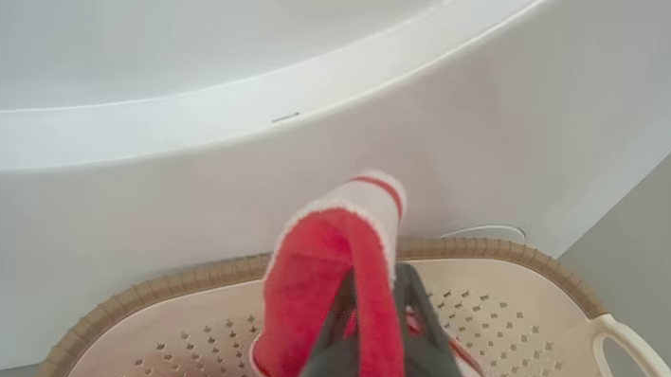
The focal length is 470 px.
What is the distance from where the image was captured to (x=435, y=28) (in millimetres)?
162

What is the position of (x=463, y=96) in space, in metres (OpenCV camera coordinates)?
(0.049, -0.035, 0.176)

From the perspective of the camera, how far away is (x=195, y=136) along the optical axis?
0.186 meters

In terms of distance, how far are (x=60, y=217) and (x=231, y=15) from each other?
111 mm

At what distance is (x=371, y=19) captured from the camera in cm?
16.0

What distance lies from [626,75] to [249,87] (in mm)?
149

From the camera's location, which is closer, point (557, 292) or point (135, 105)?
point (135, 105)

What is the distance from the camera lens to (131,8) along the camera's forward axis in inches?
5.78

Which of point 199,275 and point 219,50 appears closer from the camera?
point 219,50

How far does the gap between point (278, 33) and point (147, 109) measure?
0.184ft

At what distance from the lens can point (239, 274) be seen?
0.854ft

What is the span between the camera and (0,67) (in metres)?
0.155

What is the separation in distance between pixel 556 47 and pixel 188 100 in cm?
13.5

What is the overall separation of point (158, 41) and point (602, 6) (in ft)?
0.482

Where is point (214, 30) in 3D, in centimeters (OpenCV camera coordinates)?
(-3.9, -5.1, 15.7)

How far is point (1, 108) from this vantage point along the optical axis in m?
0.166

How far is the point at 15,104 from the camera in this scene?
16.6 centimetres

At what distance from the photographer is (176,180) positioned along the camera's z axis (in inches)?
7.62

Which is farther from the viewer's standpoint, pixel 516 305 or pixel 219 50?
pixel 516 305

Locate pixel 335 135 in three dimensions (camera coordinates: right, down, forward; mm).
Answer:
(0, -20, 184)

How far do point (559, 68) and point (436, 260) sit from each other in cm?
13.6
